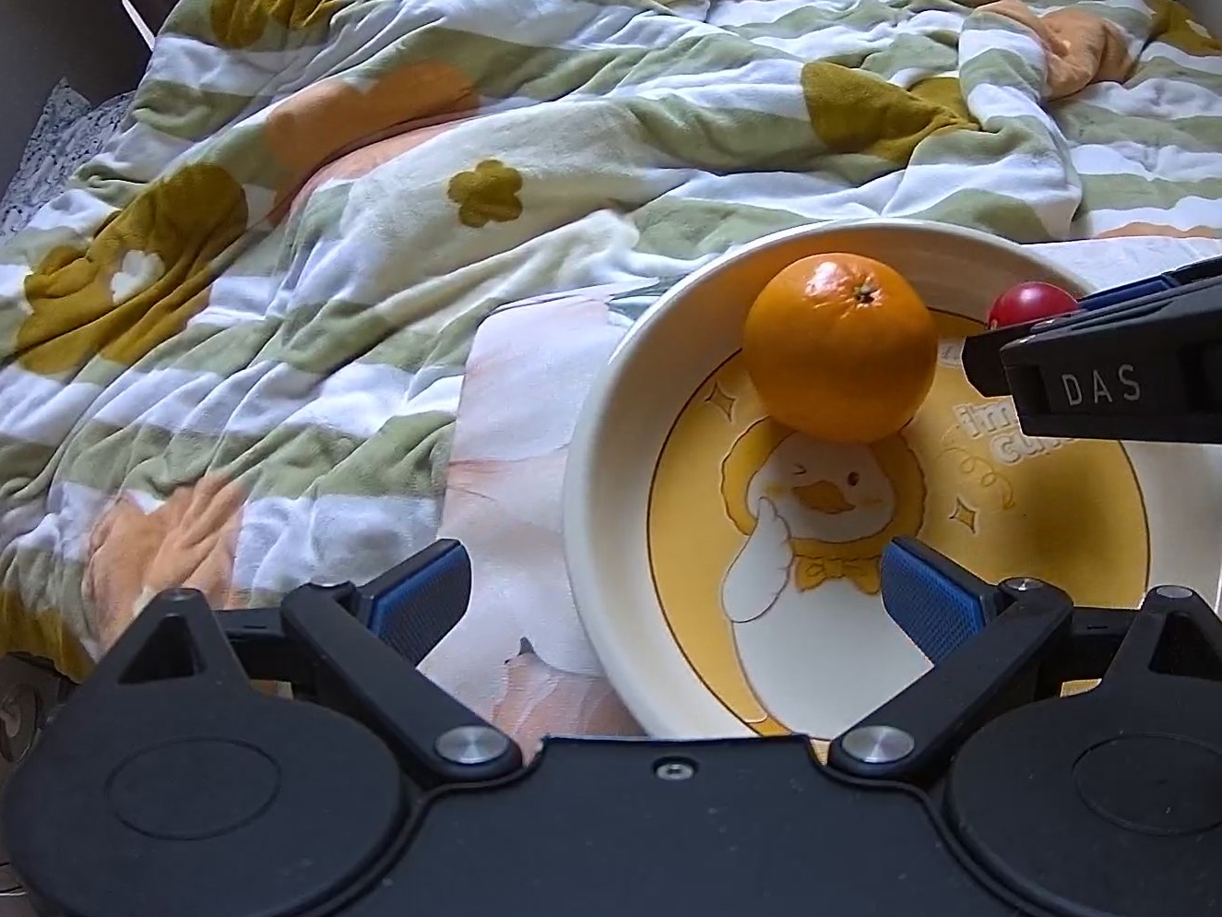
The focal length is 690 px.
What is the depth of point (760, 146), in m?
0.58
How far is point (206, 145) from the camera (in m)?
0.59
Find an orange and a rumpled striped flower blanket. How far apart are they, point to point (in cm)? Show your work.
Orange: pixel (841, 345), depth ~ 17.9 cm
Rumpled striped flower blanket: pixel (491, 133), depth ~ 57.0 cm
Offset across the image ~ 30.0 cm
Depth offset = 57.0 - 17.9 = 39.1 cm
Total distance = sqrt(offset across the image**2 + depth offset**2) = sqrt(30.0**2 + 39.1**2) = 49.3 cm
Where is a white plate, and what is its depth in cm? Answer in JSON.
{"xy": [601, 483], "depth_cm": 18.3}
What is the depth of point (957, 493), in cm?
19.5
